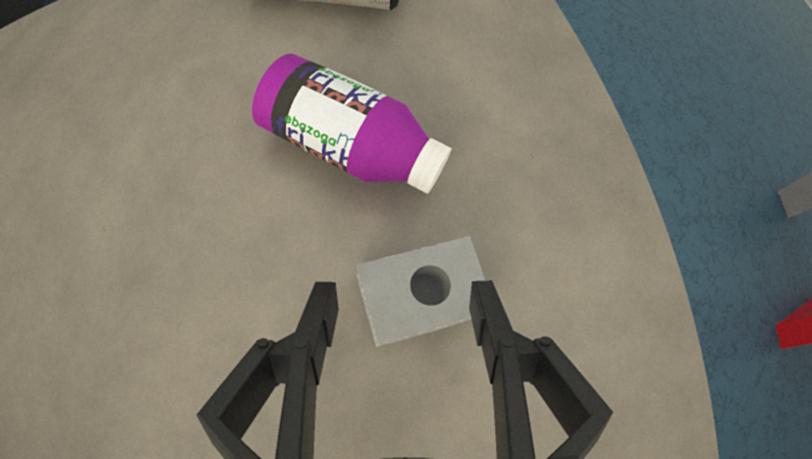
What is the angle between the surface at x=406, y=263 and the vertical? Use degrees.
90°
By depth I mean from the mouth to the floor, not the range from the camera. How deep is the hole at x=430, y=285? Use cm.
2.2 cm
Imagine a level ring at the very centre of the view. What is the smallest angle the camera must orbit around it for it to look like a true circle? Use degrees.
20°
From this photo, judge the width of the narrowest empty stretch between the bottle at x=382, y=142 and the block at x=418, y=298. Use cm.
3.1 cm
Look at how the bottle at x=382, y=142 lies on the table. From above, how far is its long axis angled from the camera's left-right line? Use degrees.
28°
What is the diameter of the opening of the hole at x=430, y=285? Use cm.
2.2 cm
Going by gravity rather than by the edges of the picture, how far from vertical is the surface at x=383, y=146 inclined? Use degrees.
46°
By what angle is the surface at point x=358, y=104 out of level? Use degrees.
0°
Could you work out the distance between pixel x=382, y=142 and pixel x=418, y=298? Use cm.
9.1 cm
